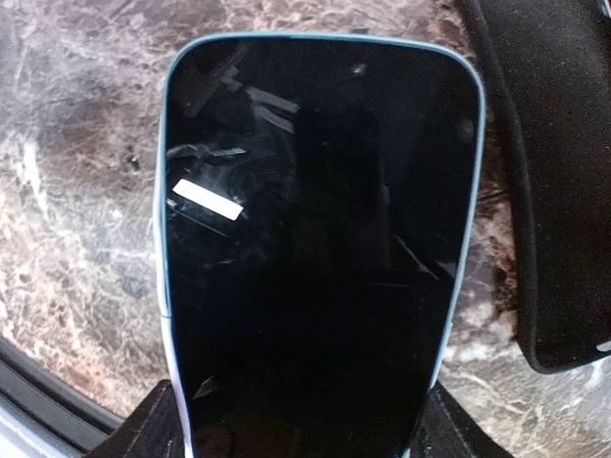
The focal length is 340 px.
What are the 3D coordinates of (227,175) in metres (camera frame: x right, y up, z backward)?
(-0.017, 0.012, -0.073)

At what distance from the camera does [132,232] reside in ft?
0.297

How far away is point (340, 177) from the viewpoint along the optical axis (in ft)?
0.236

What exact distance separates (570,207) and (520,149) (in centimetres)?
2.6

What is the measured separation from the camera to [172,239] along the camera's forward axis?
0.077 metres

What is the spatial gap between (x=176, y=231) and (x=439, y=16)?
3.59 inches

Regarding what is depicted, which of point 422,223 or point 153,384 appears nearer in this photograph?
point 422,223

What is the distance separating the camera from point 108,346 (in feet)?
0.324

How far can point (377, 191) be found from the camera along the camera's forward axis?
73 millimetres

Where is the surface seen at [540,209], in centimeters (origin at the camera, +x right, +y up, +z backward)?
(6.6, 0.5, -7.9)

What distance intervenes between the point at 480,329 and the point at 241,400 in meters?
0.075

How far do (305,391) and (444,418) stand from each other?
38 millimetres

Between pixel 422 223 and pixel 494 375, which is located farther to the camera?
pixel 494 375

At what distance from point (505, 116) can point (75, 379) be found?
0.172m

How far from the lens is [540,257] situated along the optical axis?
0.081 metres

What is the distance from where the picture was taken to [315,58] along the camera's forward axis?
0.210ft

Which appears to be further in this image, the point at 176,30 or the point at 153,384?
the point at 153,384

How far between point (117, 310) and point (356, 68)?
3.91 inches

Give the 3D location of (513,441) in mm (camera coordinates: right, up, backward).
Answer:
(87, -88, -102)

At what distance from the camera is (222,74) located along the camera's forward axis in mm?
65

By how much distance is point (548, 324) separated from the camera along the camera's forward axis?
86 mm
